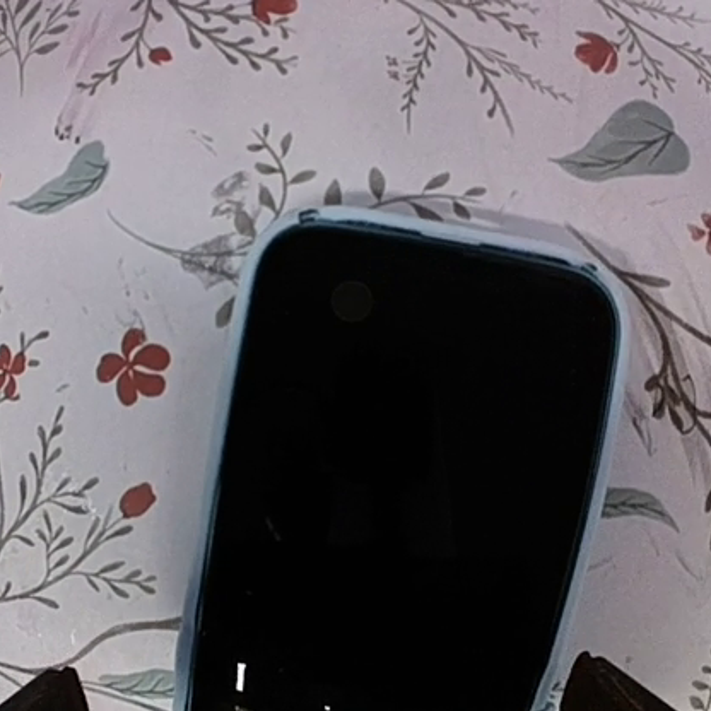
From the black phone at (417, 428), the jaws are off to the left as seen in the photo.
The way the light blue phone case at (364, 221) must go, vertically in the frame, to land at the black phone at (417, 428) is down.
